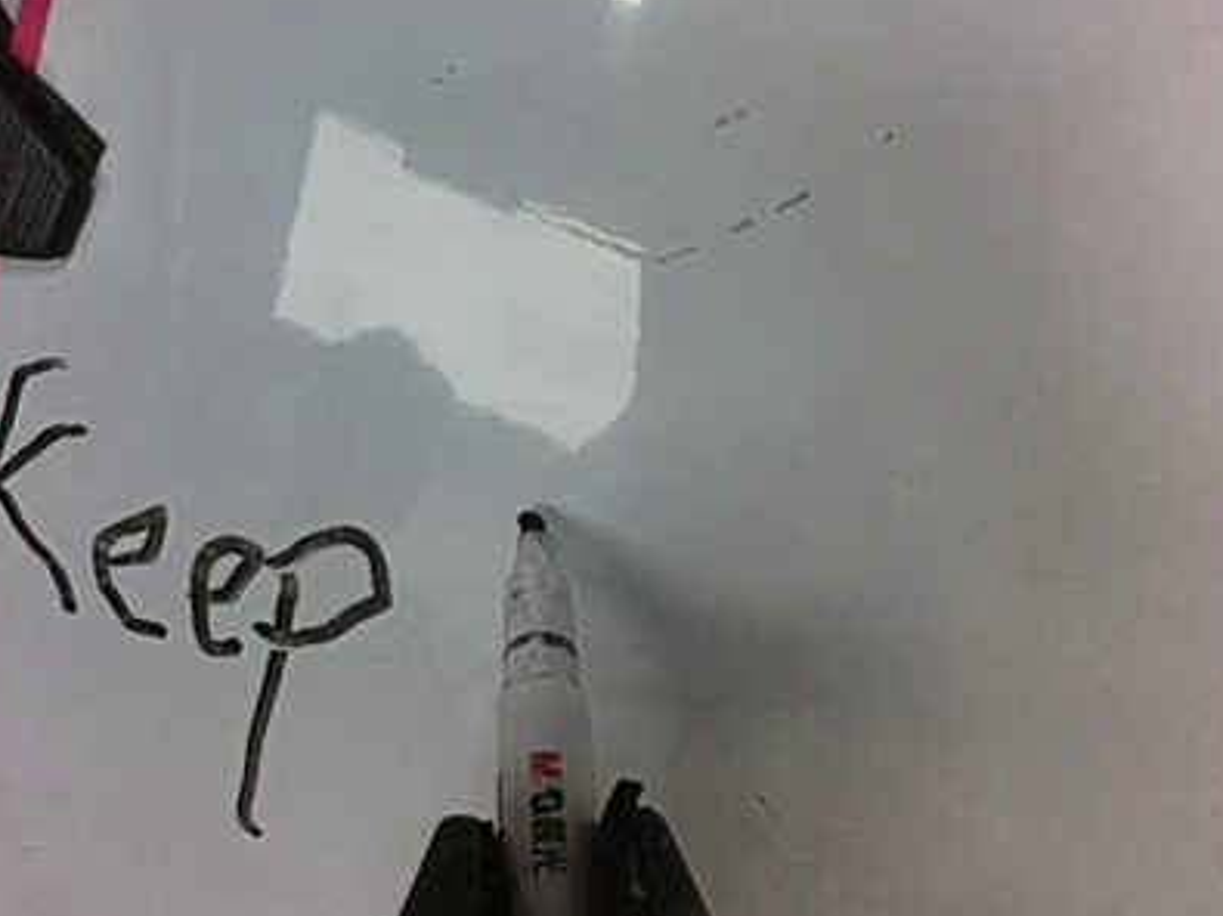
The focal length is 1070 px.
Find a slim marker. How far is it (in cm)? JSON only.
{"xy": [540, 725], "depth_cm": 10.5}
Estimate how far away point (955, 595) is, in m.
0.140
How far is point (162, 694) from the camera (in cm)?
16.0
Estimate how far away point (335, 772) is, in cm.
15.6
